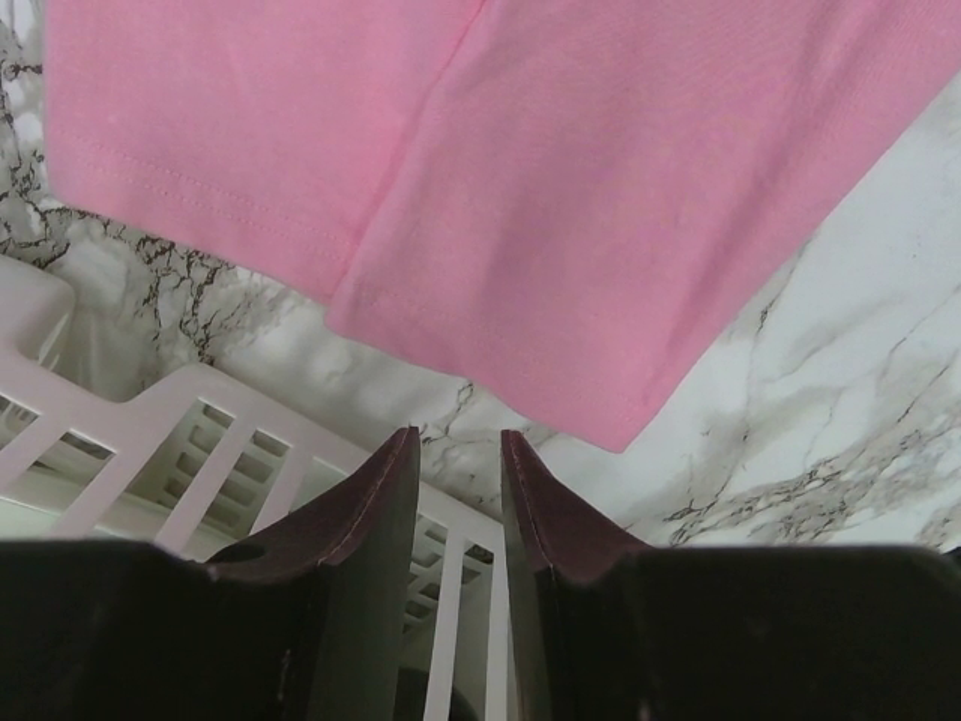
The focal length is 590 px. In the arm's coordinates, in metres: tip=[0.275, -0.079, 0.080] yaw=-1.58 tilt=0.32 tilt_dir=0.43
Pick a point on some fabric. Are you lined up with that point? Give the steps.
Fabric: pixel (532, 199)
Where the gripper would land: (493, 315)
Offset right in the picture ≈ 0.012 m
Offset up in the picture ≈ 0.042 m
Picture right, in the arm's axes = (cos(yaw), sin(yaw)) = (cos(-1.58), sin(-1.58)) = (-0.009, -1.000)
Picture up, in the arm's axes = (-sin(yaw), cos(yaw)) = (1.000, -0.009)
Move = offset right · picture right + offset up · picture up = 0.012 · (-0.009, -1.000) + 0.042 · (1.000, -0.009) = (0.042, -0.012) m
Target = tip + move = (0.275, -0.079) + (0.042, -0.012) = (0.317, -0.091) m
Length of the move = √(0.042² + (-0.012)²) = 0.044 m
Lined up (within 0.02 m)? 0.044 ≥ 0.02, so no
